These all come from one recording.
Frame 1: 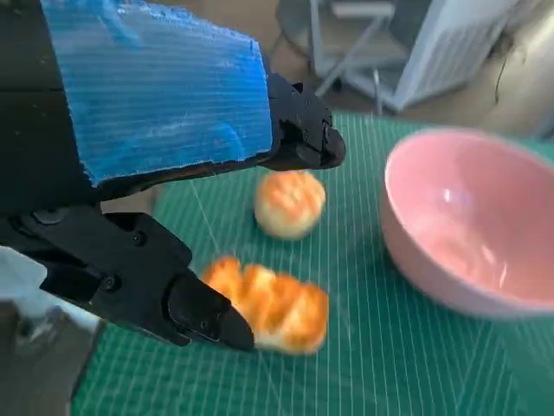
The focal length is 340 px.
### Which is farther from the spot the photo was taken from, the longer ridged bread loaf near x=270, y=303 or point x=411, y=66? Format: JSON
{"value": "point x=411, y=66"}

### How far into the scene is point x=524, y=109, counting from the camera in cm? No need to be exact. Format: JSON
{"value_cm": 165}

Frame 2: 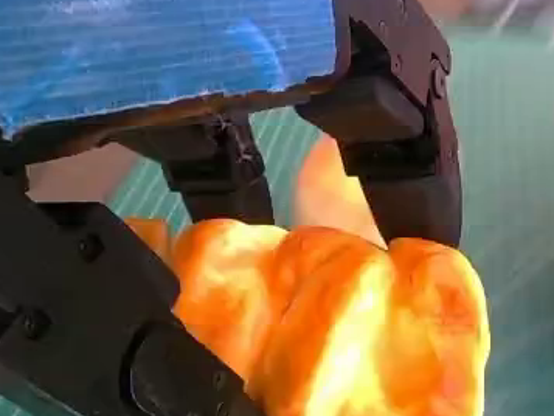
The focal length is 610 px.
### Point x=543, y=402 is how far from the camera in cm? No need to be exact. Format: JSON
{"value_cm": 23}

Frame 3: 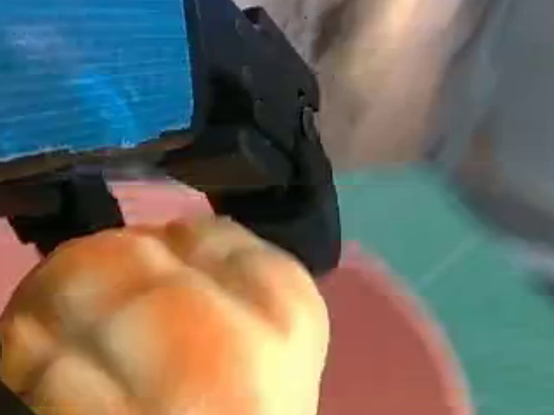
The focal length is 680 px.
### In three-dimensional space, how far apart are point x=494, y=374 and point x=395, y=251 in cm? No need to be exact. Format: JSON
{"value_cm": 11}

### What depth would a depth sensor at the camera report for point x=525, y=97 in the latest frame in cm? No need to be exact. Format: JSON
{"value_cm": 93}

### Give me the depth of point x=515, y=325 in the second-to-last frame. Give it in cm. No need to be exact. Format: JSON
{"value_cm": 26}

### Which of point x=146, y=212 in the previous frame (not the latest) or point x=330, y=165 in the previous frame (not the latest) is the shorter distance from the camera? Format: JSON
{"value": "point x=330, y=165 in the previous frame (not the latest)"}

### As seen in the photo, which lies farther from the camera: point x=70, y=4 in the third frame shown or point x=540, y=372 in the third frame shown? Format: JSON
{"value": "point x=540, y=372 in the third frame shown"}

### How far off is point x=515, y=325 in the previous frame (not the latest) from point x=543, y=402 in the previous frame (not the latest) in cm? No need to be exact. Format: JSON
{"value_cm": 4}

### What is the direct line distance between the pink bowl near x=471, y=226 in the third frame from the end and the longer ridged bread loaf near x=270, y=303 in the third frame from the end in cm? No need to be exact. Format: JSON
{"value_cm": 25}

